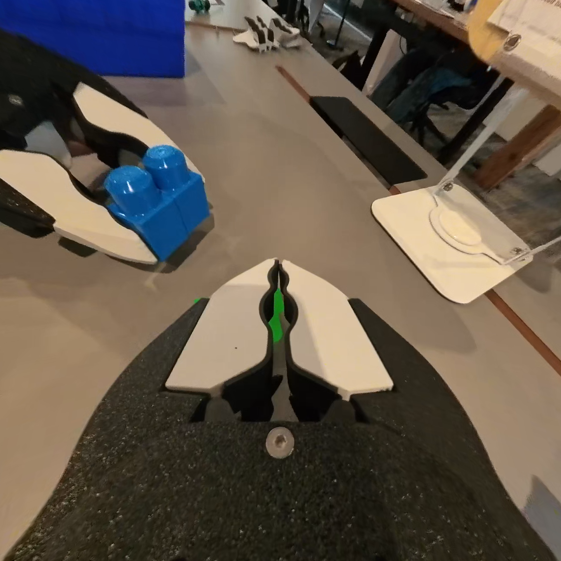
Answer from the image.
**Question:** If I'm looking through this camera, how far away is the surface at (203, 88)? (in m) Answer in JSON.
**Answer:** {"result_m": 0.377}

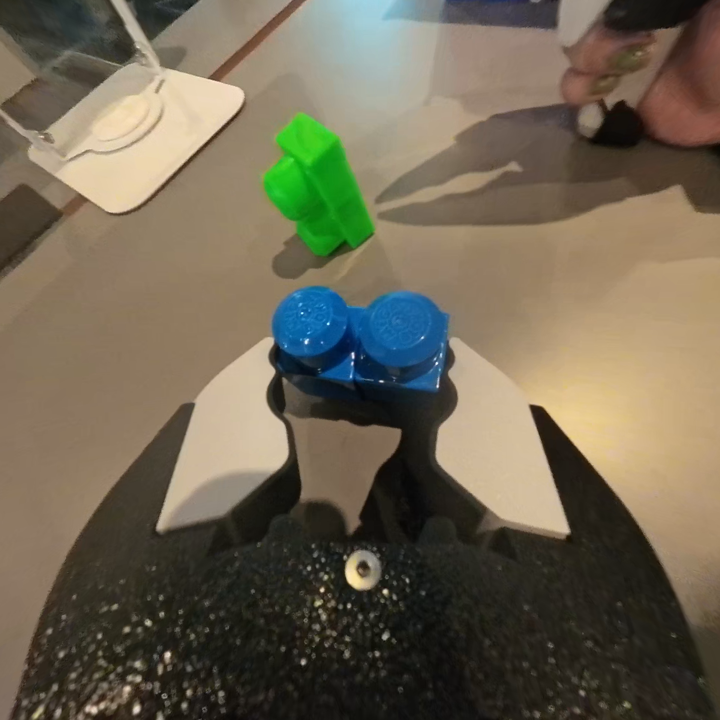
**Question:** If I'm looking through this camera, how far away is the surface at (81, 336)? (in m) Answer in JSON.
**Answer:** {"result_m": 0.215}

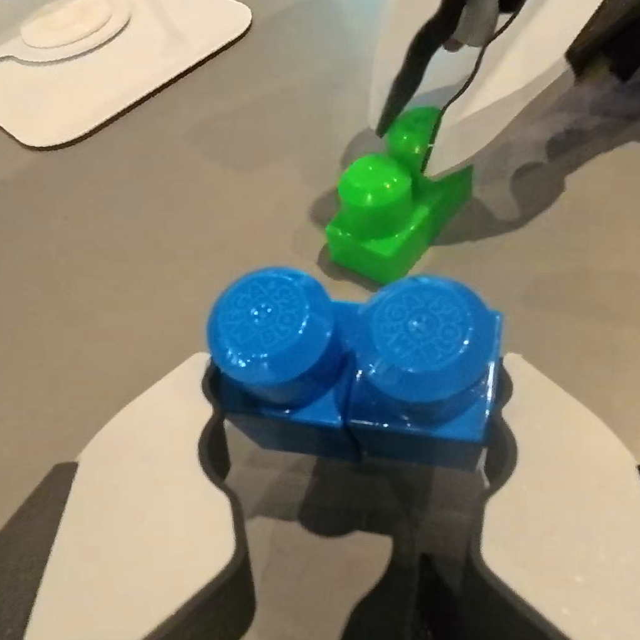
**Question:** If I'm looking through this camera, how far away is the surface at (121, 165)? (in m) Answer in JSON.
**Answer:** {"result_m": 0.292}

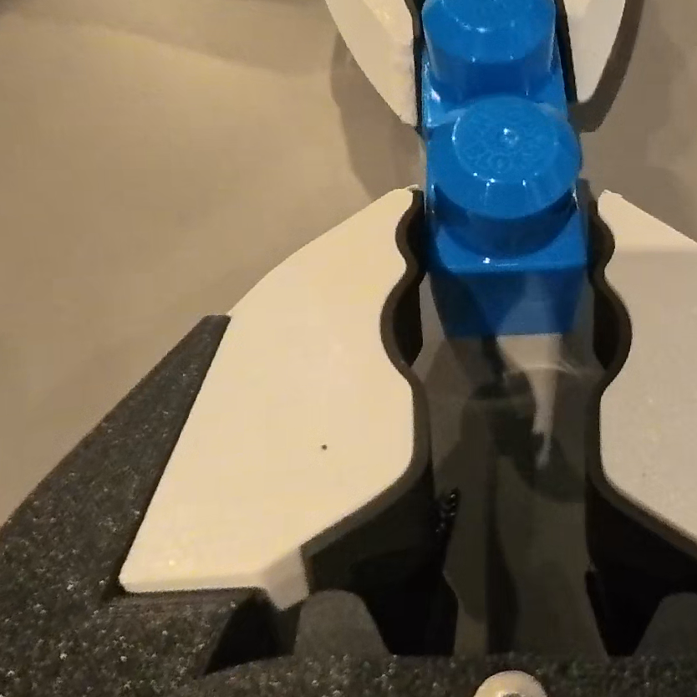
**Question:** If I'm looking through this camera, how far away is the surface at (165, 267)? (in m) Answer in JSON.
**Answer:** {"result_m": 0.184}

